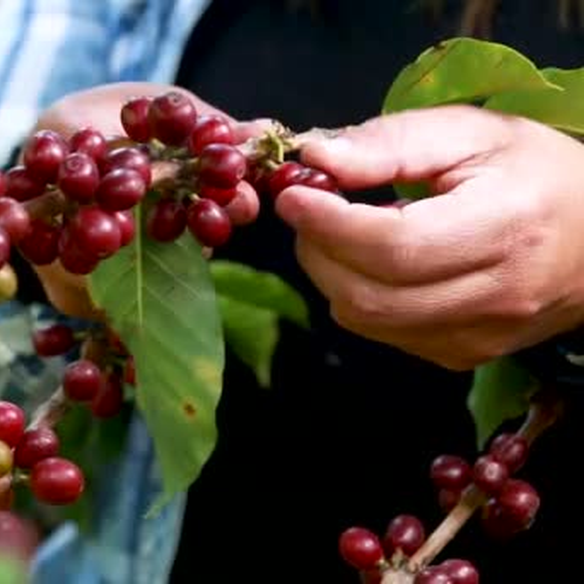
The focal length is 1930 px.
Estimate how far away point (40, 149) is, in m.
0.456
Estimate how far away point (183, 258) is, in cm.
50.3
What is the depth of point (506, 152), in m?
0.537
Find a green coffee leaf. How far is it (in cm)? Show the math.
Position in the image: (169, 347)
Edges: (139, 210), (193, 480)
Apparent size = sqrt((193 - 139)^2 + (480 - 210)^2) = 275 px
Actual size: about 7.1 cm
Depth = focal length * actual size / apparent size = 1930 * 7.1 / 275 = 49.8 cm
